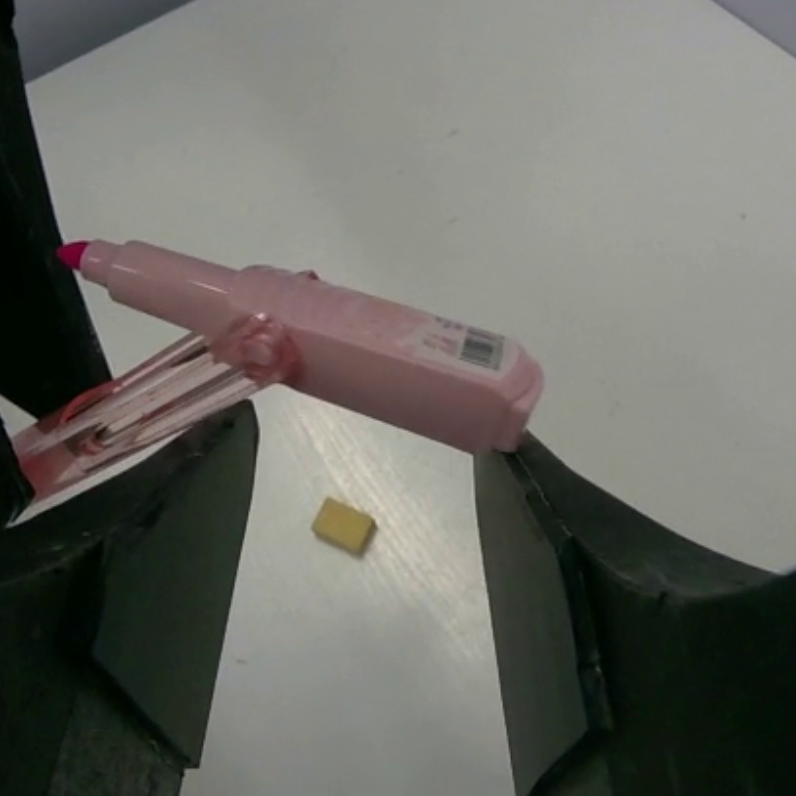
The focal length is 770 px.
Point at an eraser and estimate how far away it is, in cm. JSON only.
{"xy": [345, 527], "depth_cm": 45.5}
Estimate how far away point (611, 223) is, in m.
0.554
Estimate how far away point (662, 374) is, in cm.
49.1
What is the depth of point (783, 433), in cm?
46.3
